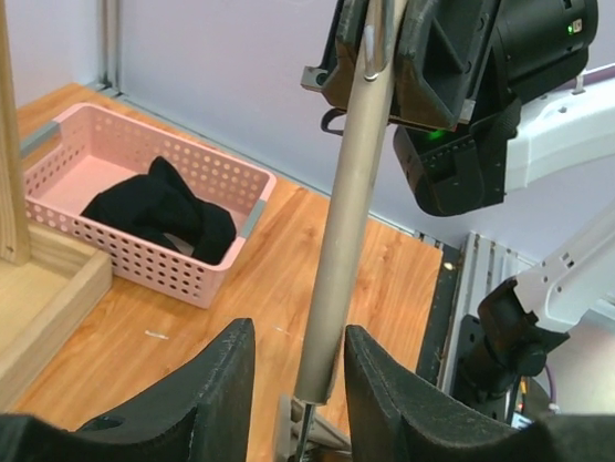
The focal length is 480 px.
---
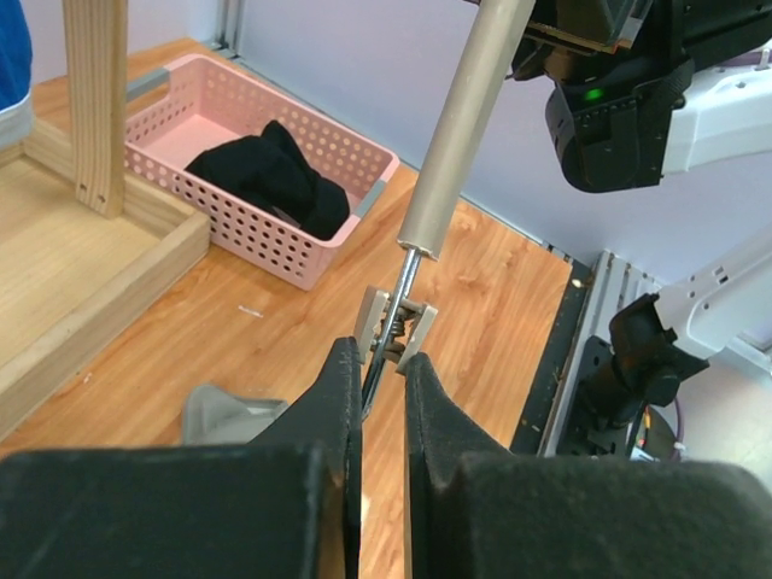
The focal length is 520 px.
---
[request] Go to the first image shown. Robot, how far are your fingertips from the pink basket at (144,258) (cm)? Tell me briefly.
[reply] approx 41.9 cm
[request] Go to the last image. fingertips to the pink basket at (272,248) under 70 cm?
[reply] Yep.
